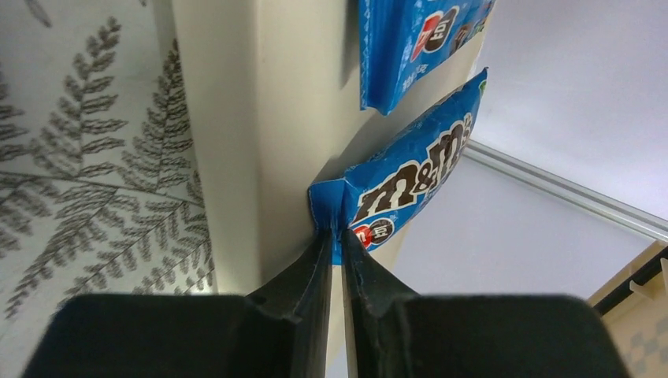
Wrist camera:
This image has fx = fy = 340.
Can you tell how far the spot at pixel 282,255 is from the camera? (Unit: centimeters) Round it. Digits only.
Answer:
12
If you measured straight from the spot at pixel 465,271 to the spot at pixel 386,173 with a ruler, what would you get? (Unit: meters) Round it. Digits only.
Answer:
0.52
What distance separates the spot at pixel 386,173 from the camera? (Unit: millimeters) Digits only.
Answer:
136
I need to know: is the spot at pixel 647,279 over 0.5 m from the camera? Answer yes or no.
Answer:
No.
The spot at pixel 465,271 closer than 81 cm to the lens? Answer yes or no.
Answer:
Yes.
